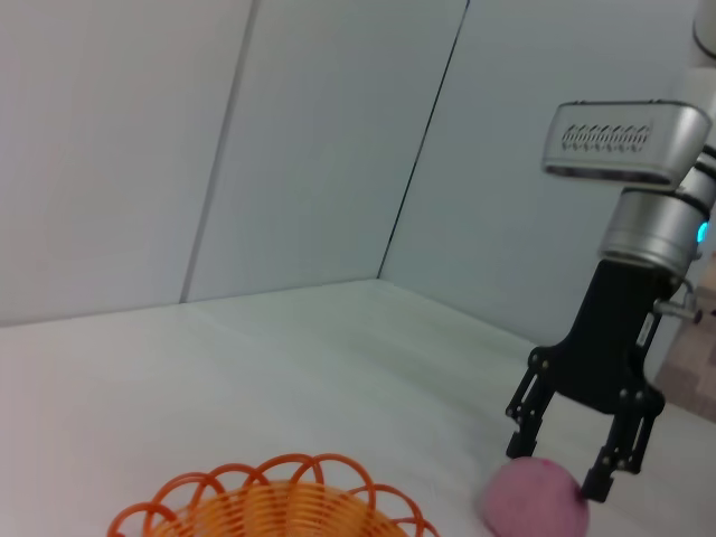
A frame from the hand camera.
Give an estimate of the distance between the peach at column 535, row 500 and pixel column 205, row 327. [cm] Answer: 31.0 cm
